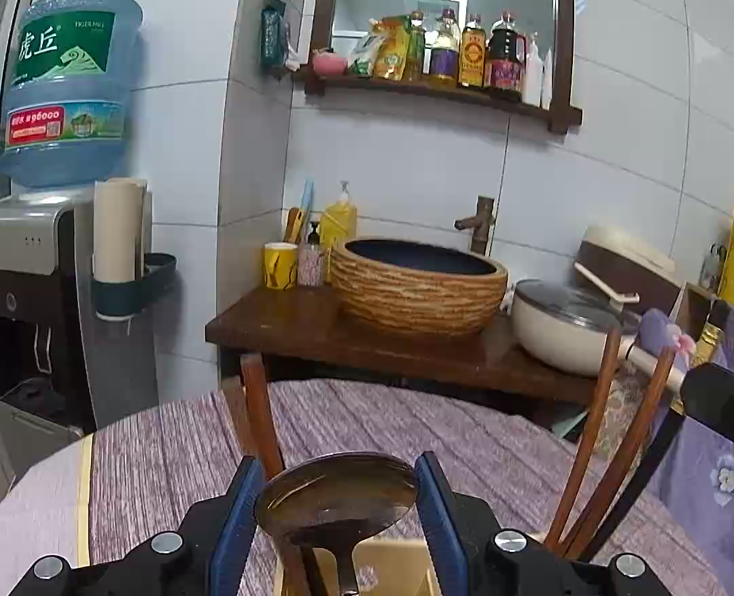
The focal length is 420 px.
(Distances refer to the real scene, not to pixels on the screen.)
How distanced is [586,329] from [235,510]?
0.726m

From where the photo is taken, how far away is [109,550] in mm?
252

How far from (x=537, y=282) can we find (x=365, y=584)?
2.697ft

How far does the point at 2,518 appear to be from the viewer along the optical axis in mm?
234

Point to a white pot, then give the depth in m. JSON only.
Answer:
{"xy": [569, 329], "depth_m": 0.686}

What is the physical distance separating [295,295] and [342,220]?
241mm

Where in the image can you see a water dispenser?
(25, 308)

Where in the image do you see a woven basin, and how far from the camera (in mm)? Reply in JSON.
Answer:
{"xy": [419, 295], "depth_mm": 729}

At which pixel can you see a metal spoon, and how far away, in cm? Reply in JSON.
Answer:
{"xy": [338, 502], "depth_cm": 10.2}

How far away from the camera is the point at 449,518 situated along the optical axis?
0.273 ft

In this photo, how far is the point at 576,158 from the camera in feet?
3.324

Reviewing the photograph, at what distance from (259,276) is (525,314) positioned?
2.089ft

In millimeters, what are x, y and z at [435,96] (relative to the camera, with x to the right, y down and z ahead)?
(183, -529, 987)

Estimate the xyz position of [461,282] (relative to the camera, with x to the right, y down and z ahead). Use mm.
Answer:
(168, -30, 728)

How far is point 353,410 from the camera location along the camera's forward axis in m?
0.533

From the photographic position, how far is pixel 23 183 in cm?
55.5

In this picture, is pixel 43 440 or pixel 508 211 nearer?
pixel 43 440

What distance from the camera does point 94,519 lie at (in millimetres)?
277

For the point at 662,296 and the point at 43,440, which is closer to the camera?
the point at 43,440

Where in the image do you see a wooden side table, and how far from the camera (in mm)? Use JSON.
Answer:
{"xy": [338, 342], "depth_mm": 749}

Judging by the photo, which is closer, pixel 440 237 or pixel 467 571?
pixel 467 571

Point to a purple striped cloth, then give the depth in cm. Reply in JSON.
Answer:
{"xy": [175, 485], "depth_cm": 34.8}

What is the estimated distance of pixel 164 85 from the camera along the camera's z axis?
691mm
